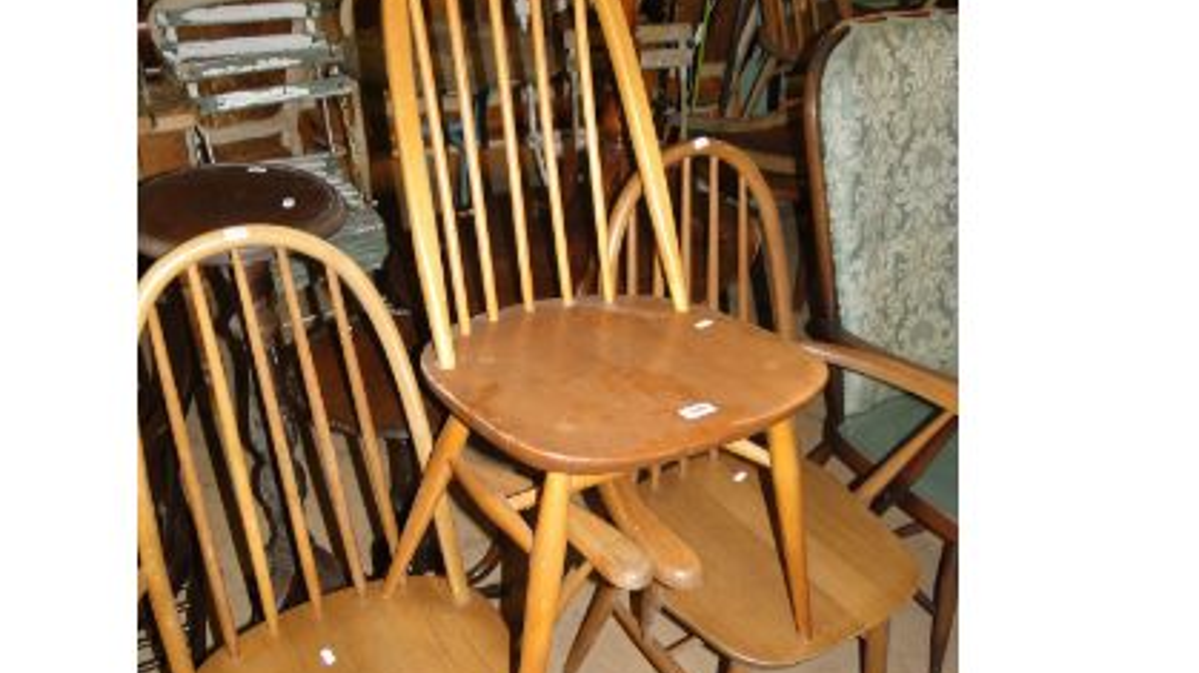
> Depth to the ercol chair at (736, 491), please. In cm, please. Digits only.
163.6
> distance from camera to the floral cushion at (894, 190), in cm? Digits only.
168.4
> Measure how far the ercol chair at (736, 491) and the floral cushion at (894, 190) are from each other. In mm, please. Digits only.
449
